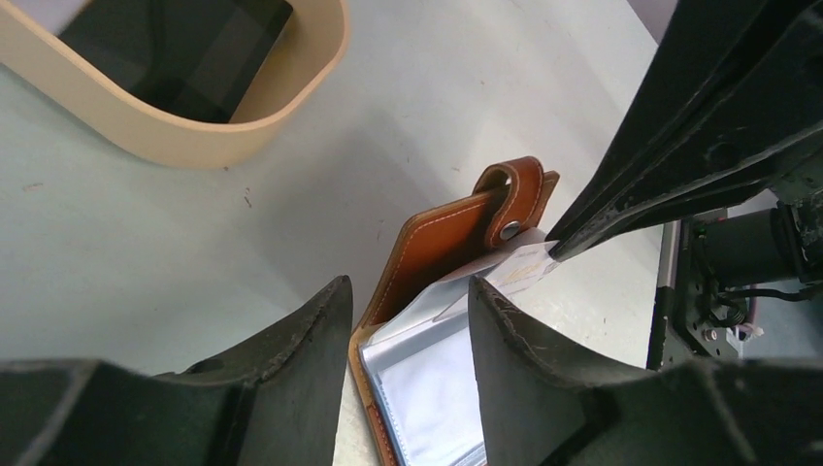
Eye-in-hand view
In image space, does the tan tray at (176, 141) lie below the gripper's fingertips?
No.
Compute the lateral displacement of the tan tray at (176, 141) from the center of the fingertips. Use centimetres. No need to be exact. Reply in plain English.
Laterally, the tan tray lies away from the gripper tips by 7 cm to the left.
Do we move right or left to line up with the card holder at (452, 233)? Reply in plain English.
To line up with the card holder, the gripper must shift right.
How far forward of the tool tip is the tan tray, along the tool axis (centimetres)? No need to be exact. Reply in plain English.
Looking down the gripper's axis, the fingertips are behind the tan tray by 2 cm.
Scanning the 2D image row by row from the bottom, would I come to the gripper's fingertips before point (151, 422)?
No.
